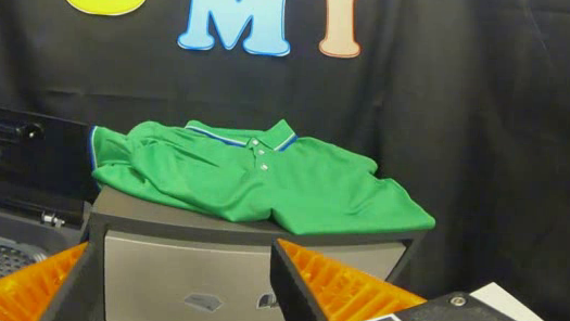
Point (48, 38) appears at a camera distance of 80 centimeters.
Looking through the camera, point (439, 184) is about 109 centimeters away.
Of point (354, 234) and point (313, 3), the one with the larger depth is point (313, 3).
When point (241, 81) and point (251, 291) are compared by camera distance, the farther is point (241, 81).
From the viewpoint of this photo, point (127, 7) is 88 centimeters away.
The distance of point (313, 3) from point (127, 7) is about 60 centimeters.
